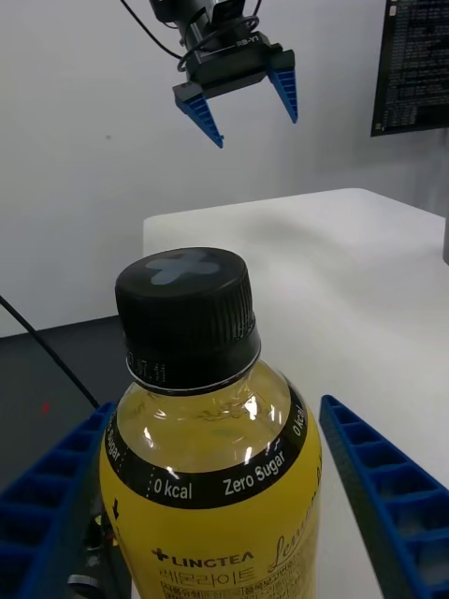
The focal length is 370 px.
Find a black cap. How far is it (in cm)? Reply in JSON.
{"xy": [186, 321], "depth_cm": 7.3}
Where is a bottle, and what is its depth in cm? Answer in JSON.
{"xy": [208, 466], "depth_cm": 8.0}
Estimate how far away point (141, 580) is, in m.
0.096
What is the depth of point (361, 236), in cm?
67.6
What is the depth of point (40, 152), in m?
1.529
